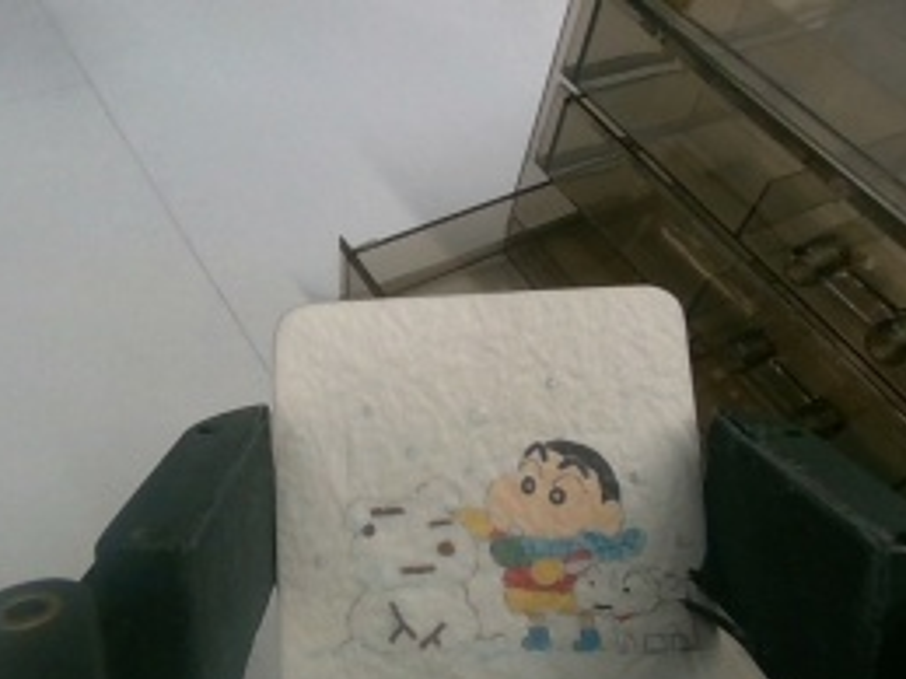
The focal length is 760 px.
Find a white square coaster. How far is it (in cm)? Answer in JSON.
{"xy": [487, 446], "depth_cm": 9.2}
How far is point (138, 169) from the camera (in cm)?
28.7
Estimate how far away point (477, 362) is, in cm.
9.4
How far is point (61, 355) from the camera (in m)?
0.237
